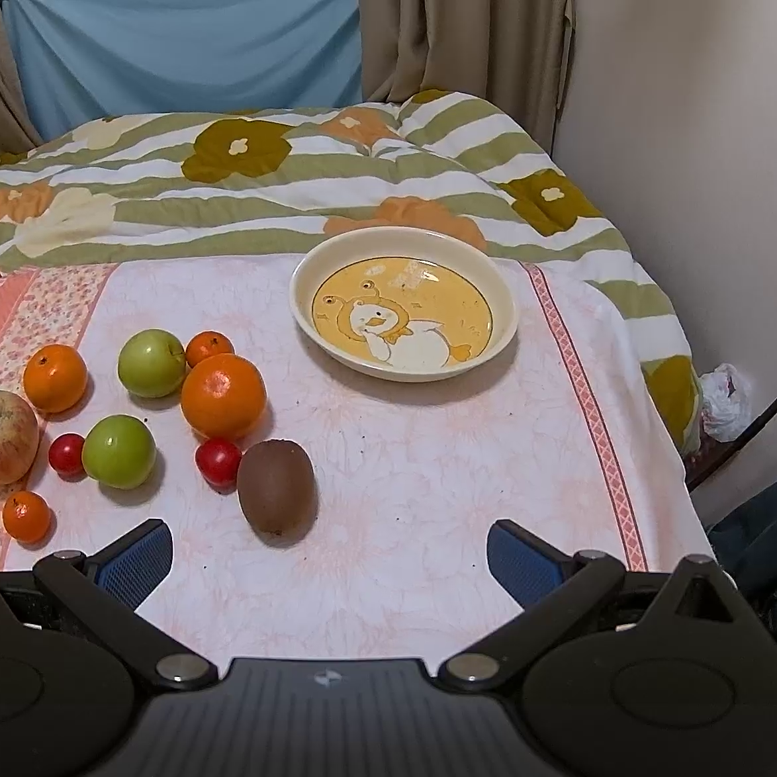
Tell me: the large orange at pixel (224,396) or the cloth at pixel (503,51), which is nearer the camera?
The large orange.
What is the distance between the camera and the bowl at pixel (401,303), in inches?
17.3 inches.
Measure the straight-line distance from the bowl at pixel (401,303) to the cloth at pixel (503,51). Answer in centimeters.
124.6 centimeters.
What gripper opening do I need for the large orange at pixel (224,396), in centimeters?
6.1 centimeters.
